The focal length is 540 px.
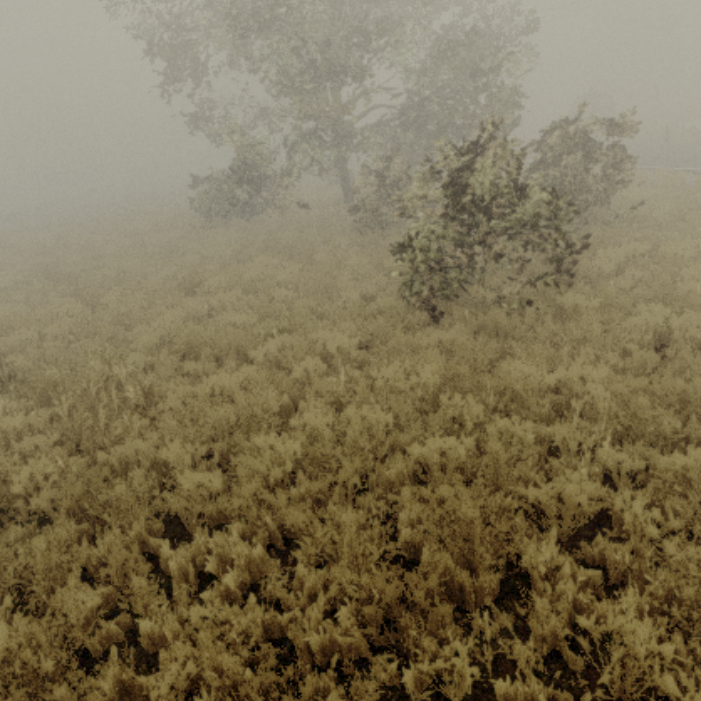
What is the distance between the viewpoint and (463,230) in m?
9.60

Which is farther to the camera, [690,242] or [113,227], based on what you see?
[113,227]

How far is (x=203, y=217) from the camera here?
24321 mm

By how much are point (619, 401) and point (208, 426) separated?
4.87m

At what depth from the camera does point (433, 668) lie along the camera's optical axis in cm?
373

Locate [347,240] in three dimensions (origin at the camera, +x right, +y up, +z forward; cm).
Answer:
(-13, 345, 1650)

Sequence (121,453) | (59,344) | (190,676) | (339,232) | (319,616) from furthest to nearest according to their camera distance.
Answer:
1. (339,232)
2. (59,344)
3. (121,453)
4. (319,616)
5. (190,676)

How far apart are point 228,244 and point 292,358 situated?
11630mm

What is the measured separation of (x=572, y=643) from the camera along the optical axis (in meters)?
4.21

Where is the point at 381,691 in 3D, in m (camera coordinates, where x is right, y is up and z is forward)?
(0.18, -2.25, 3.78)

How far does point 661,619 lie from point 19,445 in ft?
22.3

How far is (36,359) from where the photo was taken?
9907mm

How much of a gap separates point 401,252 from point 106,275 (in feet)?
31.4

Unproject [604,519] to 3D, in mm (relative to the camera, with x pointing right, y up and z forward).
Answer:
(2299, -1520, 5327)

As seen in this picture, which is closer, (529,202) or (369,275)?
(529,202)

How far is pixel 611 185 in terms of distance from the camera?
14.6 metres

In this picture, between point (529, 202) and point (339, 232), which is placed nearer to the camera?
point (529, 202)

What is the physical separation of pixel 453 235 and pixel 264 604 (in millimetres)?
7209

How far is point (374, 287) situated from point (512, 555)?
8155 mm

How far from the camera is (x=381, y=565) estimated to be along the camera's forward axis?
457 cm

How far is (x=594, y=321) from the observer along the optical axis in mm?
8156

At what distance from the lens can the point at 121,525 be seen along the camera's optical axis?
5.44 m

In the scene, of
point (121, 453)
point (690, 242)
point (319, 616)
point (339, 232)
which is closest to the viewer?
point (319, 616)
